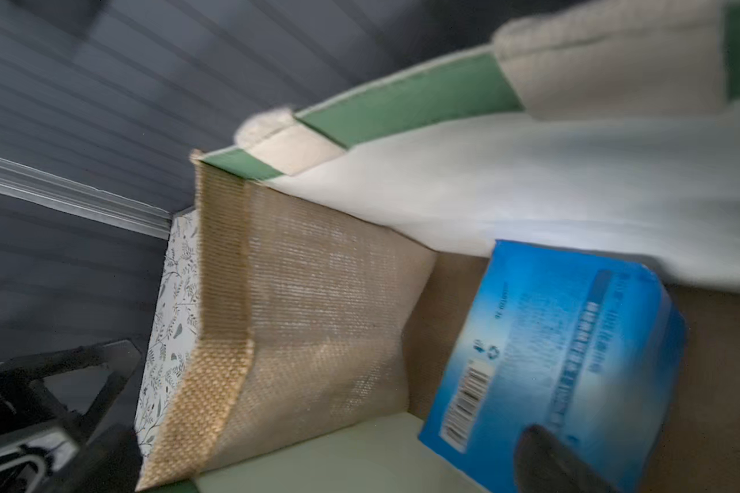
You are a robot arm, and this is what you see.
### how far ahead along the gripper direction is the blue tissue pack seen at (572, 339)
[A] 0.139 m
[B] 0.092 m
[B]

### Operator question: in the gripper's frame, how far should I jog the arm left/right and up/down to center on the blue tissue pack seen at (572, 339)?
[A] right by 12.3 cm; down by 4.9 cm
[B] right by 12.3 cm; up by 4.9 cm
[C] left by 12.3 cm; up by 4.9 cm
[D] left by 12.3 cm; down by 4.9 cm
[A]

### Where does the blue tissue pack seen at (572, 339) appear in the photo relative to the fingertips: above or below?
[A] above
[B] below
[A]

